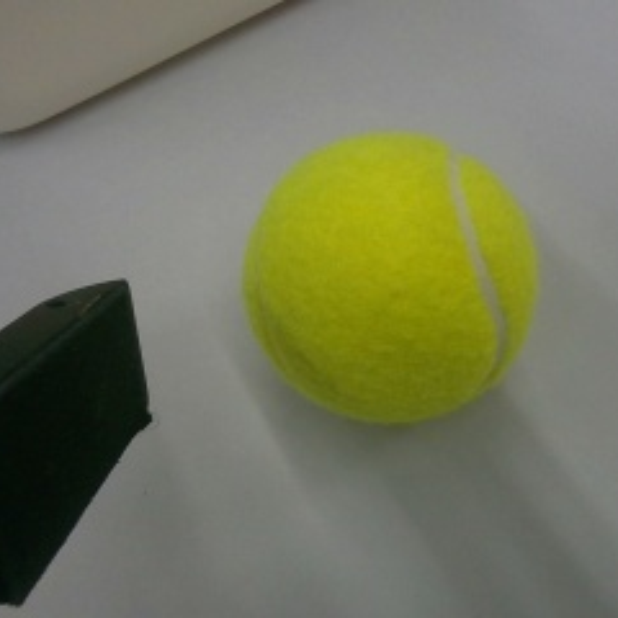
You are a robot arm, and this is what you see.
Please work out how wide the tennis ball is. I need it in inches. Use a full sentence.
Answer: The real-world width of the tennis ball is close to 2.4 in.
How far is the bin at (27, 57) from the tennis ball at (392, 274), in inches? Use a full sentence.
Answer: distance from the bin to the tennis ball is roughly 6.4 in
